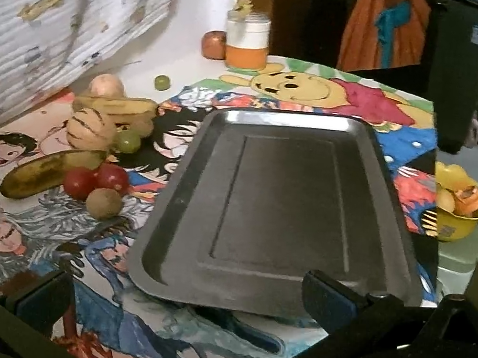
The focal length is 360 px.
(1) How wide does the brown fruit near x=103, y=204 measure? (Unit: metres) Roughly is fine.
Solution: 0.03 metres.
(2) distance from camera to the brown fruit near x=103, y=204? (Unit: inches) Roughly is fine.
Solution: 11 inches.
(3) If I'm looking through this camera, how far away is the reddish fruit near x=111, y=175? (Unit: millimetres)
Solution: 301 millimetres.
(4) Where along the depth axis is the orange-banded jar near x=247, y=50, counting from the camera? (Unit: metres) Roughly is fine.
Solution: 0.60 metres.
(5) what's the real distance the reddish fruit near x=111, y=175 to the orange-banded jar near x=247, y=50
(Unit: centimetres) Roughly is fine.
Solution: 42 centimetres.
